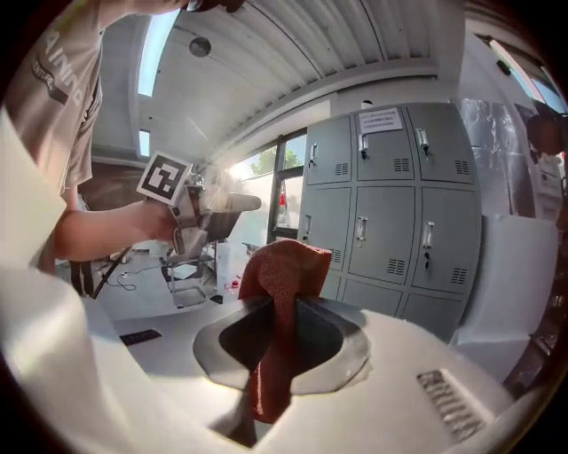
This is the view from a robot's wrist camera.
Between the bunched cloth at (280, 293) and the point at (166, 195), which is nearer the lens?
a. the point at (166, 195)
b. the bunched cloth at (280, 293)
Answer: b
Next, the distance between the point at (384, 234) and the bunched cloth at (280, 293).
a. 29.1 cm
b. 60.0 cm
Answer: b
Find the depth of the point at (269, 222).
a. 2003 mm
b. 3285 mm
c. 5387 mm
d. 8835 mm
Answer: a
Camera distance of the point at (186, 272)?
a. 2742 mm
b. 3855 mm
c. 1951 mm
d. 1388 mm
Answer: d
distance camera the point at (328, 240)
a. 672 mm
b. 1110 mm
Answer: a
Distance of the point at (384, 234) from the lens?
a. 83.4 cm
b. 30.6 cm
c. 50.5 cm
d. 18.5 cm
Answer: c
